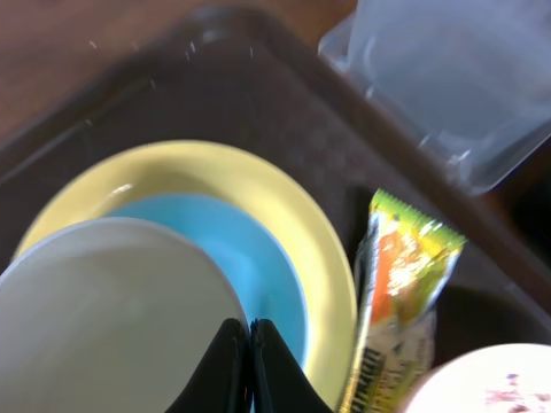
The surface at (478,137) is further than the surface at (502,31) by how much?
A) 8.9 cm B) 5.5 cm C) 23.5 cm D) 14.4 cm
A)
How far off is the surface at (132,269) from the surface at (541,290)?
A) 20.6 cm B) 11.1 cm
A)
What is the Euclidean distance between the surface at (340,77) and the surface at (201,137)?
A) 19.5 cm B) 9.4 cm
B)
